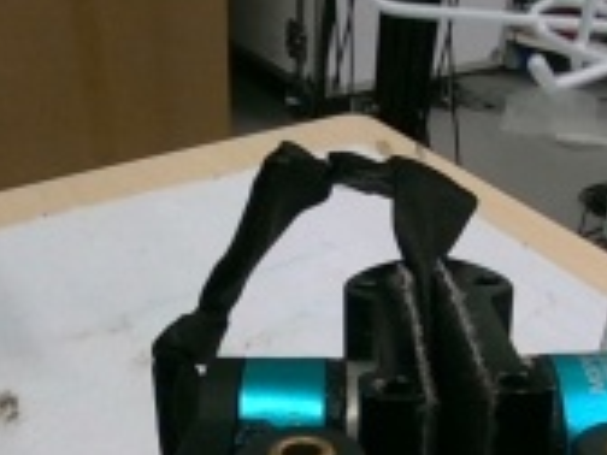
How much distance separates the camera from point (x=597, y=139)? The depth is 2.49 m.
distance from camera to point (x=290, y=27)? Roughly 2.26 m.
Which sits closer to the camera, point (x=30, y=99) or point (x=243, y=117), in this frame? Point (x=30, y=99) is nearer the lens.
Measure point (x=34, y=330) to point (x=290, y=27), straight line. Close to 1.93 m.
Work out how far point (x=597, y=139) is from point (x=316, y=9). ~1.00 m
What's the z-distance of point (x=475, y=395) from the camera? 0.08 m from the camera.
